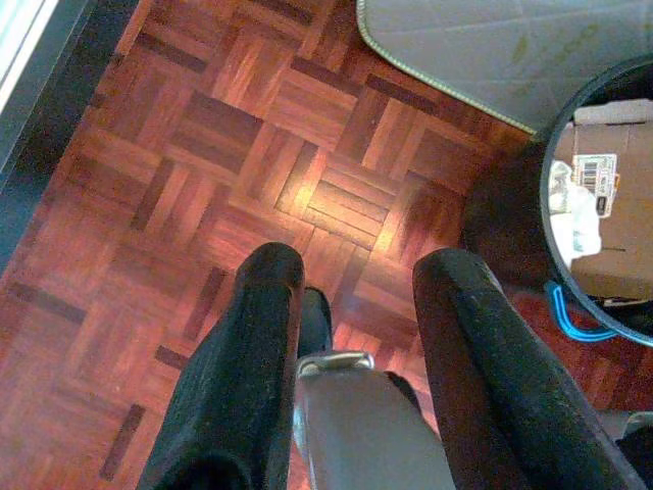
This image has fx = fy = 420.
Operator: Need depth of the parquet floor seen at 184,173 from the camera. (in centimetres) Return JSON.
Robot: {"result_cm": 65.8}
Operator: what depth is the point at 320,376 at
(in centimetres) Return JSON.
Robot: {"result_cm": 30.4}
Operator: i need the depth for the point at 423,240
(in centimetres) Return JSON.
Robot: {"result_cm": 68.3}
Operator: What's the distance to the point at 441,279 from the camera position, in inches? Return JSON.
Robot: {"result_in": 3.4}
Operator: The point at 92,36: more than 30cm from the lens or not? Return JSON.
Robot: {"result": true}
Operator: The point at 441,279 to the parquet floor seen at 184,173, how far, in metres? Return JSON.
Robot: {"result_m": 0.638}
